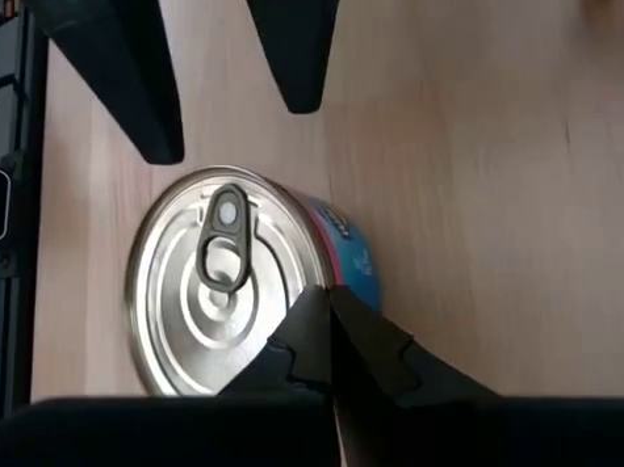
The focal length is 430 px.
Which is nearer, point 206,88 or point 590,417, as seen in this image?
point 590,417

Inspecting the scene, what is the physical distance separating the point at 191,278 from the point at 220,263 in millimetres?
13

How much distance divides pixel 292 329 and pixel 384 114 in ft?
0.361

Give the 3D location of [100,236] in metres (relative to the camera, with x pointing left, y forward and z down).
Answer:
(0.109, 0.214, 0.002)

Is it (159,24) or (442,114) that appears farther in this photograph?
(442,114)

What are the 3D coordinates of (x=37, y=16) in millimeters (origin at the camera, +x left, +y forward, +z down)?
(59, 87, -47)

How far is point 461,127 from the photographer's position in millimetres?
151

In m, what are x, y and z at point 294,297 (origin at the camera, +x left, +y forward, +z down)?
(0.005, 0.113, 0.017)

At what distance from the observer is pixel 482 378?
0.451ft

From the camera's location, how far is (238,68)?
0.194 meters

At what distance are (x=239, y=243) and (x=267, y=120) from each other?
8.3 centimetres

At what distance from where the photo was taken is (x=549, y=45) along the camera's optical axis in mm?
144

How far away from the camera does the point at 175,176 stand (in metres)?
0.200

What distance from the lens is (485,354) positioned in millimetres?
138

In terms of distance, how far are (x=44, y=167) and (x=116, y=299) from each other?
102 millimetres

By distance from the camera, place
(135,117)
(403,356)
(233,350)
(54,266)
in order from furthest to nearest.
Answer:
1. (54,266)
2. (233,350)
3. (135,117)
4. (403,356)

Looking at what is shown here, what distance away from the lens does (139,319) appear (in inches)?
5.18

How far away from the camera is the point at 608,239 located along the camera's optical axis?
0.130 meters

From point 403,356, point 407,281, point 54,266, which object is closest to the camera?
point 403,356

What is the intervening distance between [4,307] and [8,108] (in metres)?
0.126

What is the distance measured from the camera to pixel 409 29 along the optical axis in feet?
0.540

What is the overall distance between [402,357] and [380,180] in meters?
0.100

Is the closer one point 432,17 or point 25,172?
point 432,17
